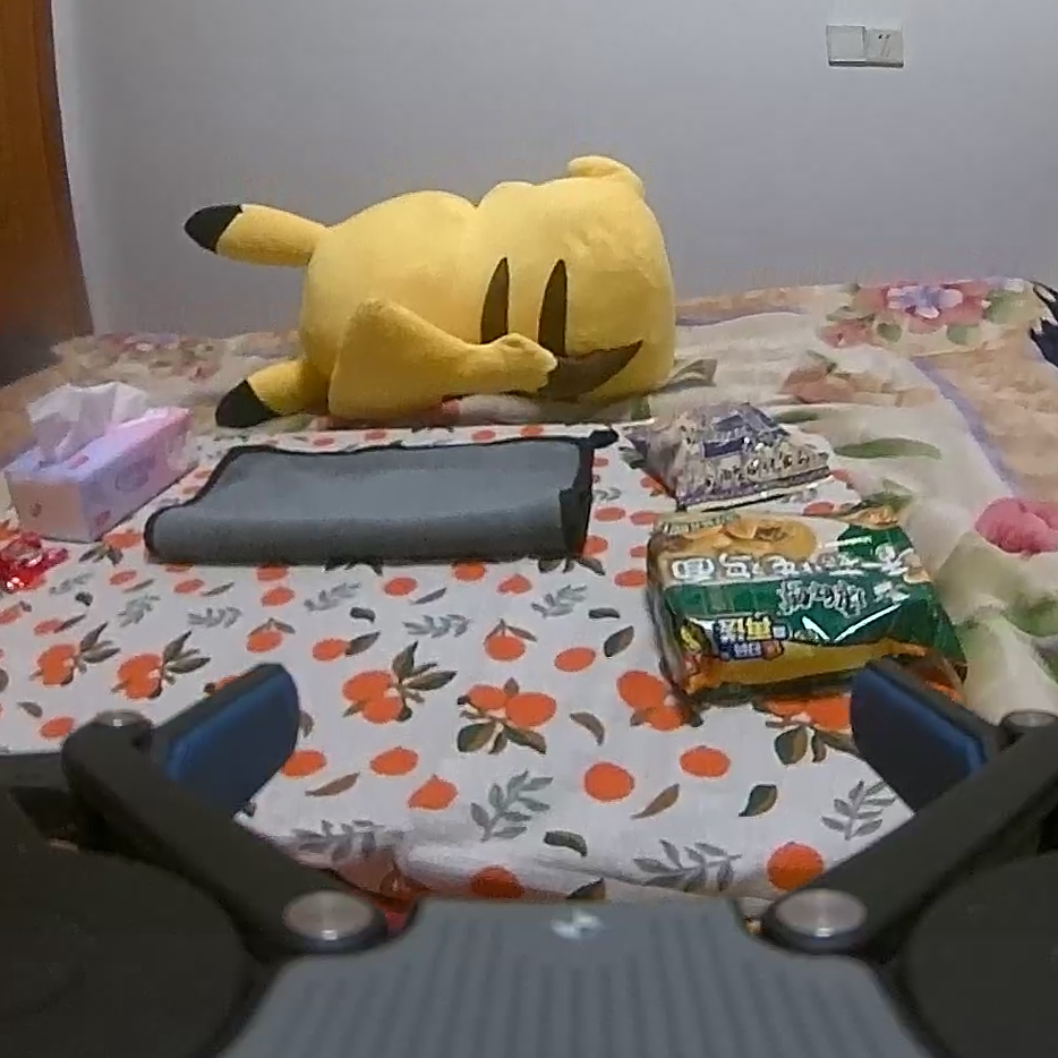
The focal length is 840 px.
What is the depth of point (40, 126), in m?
1.68
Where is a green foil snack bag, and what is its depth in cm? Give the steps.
Position in the image: (760, 596)
Opposite edges: (653, 604), (934, 589)
Apparent size = √((934 − 653)² + (604 − 589)²) = 281 px
Real size ≈ 13.7 cm
Distance = focal length × real size ÷ apparent size = 840 × 13.7 ÷ 281 = 41.0 cm
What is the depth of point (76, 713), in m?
0.37
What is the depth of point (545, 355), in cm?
76.4
